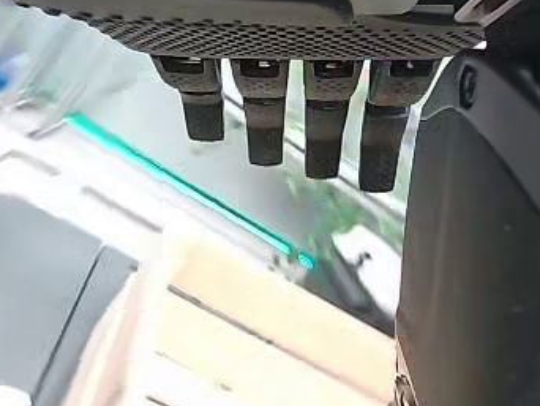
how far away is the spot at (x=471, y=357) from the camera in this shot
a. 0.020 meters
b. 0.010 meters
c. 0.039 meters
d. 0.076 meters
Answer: d
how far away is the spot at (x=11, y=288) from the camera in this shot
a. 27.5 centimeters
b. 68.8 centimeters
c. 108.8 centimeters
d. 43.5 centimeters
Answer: d
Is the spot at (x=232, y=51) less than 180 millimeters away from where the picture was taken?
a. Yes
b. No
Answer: a
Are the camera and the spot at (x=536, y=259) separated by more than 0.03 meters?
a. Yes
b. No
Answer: a
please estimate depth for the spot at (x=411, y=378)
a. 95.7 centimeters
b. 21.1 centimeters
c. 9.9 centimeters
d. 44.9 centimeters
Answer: c
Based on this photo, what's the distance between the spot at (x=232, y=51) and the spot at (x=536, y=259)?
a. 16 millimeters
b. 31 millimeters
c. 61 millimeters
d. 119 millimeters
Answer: c
